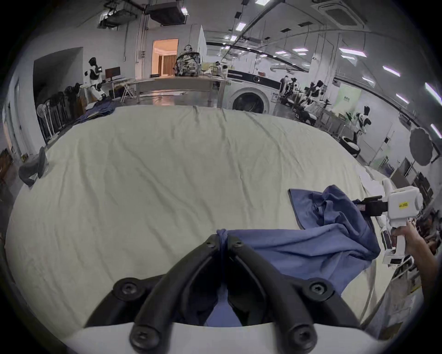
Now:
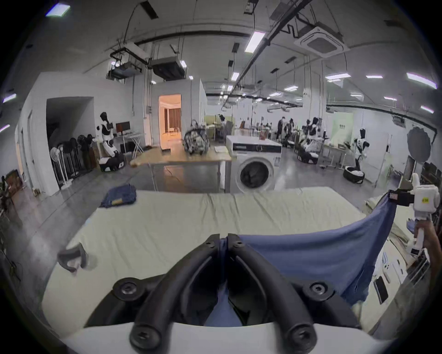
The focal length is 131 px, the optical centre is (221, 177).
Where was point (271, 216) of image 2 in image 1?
[264, 128]
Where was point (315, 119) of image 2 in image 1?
[320, 82]
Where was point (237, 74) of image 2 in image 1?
[243, 24]
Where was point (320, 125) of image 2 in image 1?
[324, 91]
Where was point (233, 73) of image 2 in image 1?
[239, 23]
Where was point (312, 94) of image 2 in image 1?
[322, 61]
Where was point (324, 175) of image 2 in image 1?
hidden
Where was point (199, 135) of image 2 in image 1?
[192, 58]
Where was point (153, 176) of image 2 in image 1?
[138, 103]
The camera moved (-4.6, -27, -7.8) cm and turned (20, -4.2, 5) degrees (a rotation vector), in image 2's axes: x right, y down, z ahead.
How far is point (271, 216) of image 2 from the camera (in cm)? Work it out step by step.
In image 1: (264, 128)
Lens distortion: too large to triangulate
Depth by eye ≈ 69.7 cm
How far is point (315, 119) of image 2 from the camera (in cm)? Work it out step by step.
In image 1: (320, 82)
Lens distortion: too large to triangulate
Depth by eye ≈ 328.1 cm
